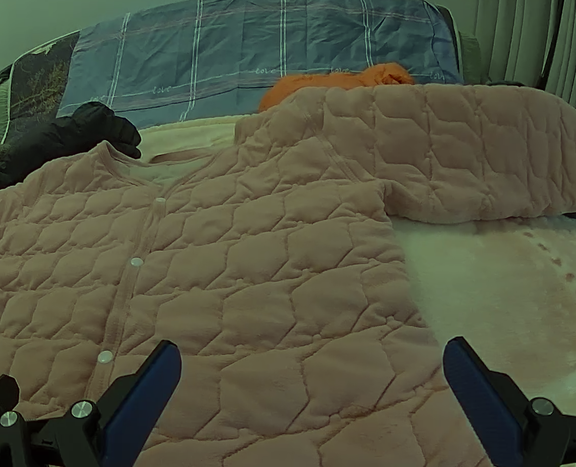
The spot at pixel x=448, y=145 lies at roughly 24cm from the camera.
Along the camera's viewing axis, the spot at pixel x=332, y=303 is 18cm out.
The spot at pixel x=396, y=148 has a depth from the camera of 25cm.
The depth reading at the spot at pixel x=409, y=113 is 25cm.
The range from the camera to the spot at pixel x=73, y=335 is 17cm.
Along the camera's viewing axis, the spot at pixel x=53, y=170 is 32cm out.
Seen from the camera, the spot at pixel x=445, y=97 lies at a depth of 24cm.
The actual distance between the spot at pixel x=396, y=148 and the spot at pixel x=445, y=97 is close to 7cm.
